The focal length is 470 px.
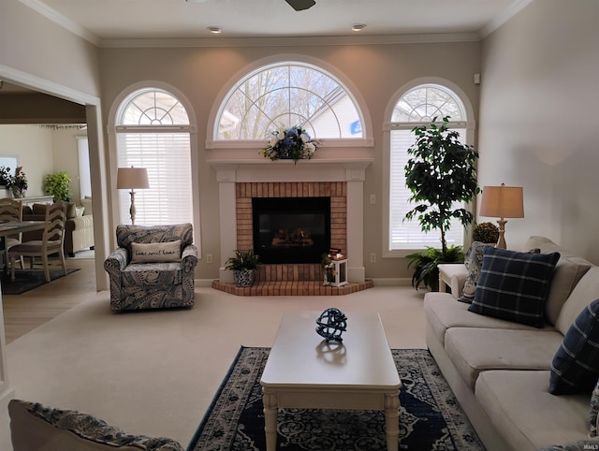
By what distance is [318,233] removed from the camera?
598 centimetres

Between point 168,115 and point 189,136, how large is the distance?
0.39 m

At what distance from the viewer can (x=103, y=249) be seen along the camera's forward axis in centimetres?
575

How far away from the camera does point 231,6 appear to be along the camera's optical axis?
450 cm

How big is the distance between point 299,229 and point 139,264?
1.99 meters

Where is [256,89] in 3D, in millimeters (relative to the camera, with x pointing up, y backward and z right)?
(1702, -5852, -532)

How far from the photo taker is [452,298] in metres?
3.56

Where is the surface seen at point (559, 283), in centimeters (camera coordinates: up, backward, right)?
(-36, -287, 159)

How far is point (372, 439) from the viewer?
100.0 inches

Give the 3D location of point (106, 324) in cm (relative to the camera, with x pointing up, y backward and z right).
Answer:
(-96, -455, -188)

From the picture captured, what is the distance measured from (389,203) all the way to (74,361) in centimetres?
386

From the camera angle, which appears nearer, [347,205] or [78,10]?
[78,10]

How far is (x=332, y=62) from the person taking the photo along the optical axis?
5.67m

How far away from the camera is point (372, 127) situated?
5.72 m

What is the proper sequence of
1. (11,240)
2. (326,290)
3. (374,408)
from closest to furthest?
1. (374,408)
2. (326,290)
3. (11,240)

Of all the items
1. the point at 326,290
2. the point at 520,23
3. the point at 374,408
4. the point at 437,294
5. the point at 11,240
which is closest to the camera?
the point at 374,408

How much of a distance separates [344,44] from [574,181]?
10.5 ft

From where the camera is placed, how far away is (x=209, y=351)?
383 centimetres

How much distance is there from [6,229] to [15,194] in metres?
4.82

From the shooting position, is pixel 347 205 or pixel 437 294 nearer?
pixel 437 294

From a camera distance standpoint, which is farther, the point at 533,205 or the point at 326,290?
the point at 326,290

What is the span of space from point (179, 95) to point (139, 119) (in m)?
0.61

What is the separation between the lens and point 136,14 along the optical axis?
475 cm
